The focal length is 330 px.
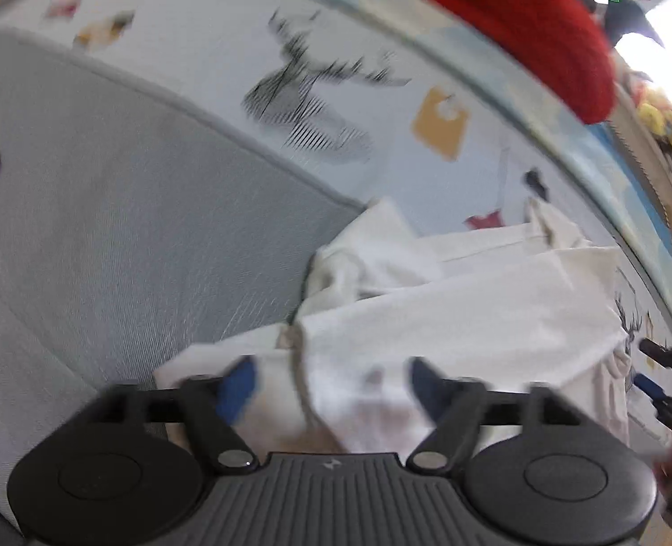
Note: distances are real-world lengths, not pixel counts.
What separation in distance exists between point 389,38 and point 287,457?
0.515m

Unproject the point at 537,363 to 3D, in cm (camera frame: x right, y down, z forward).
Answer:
(17.9, 7.9, 25.0)

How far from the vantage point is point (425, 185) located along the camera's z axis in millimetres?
301

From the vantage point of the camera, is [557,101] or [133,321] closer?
[133,321]

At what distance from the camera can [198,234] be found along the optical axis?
206mm

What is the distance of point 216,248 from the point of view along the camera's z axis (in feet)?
0.680

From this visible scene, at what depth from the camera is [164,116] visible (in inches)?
8.82

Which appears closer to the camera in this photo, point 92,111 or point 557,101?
point 92,111

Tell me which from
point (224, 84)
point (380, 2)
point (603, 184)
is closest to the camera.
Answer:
point (224, 84)

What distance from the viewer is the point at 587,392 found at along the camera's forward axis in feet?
0.978

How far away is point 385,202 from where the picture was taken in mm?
252

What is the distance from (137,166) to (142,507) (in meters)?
0.229

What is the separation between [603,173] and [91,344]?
0.909 meters

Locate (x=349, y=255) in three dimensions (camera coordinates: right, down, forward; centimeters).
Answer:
(0.9, -1.1, 21.8)

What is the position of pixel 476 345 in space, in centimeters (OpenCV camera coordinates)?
(10.6, 5.4, 23.4)

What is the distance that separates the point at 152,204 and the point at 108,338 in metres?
0.094

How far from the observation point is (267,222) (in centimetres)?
22.7

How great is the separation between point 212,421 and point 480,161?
1.267 ft

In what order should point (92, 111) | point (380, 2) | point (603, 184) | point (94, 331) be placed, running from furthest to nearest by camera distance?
point (603, 184) > point (380, 2) > point (92, 111) > point (94, 331)

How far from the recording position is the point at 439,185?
30.9cm

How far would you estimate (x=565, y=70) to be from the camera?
0.511m

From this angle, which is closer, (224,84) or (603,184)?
(224,84)

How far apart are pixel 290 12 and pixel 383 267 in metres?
0.372
